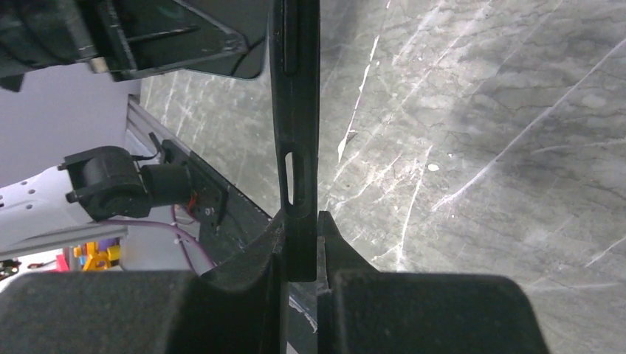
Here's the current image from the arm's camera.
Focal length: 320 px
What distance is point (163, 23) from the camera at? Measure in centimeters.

22.5

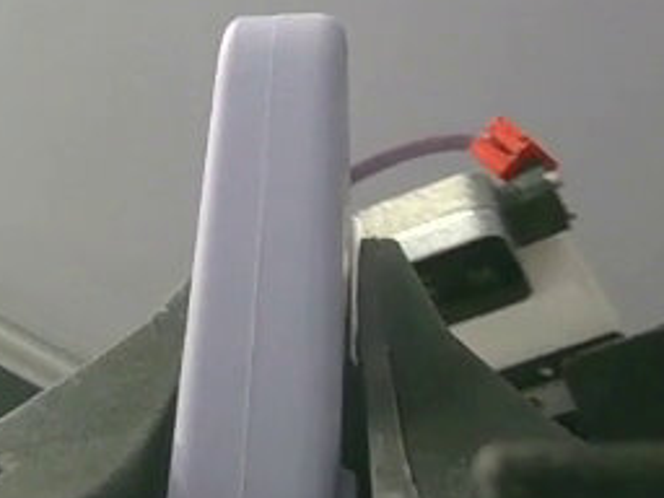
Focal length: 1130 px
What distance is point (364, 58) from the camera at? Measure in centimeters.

78.3

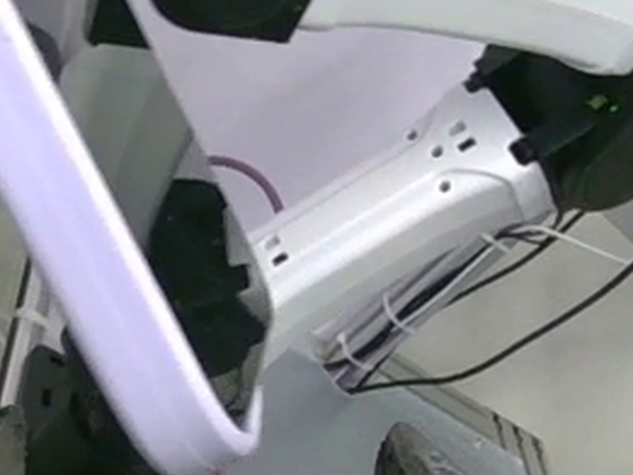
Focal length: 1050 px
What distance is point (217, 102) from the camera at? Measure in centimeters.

79.3

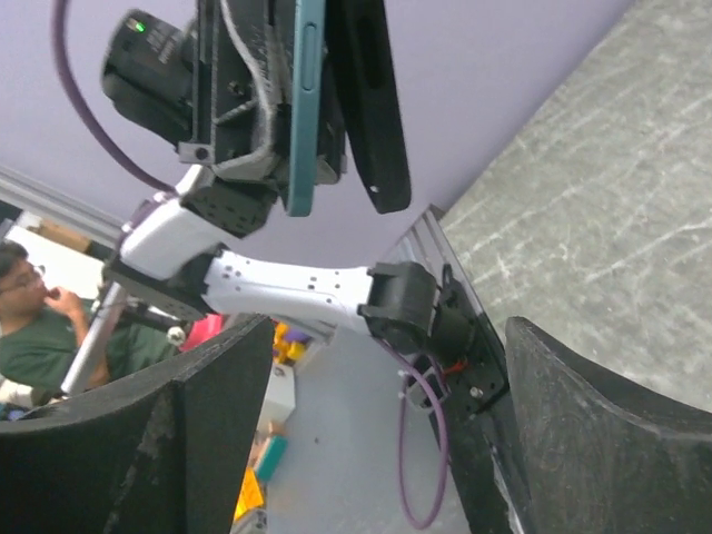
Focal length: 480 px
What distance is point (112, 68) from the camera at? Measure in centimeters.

28.9

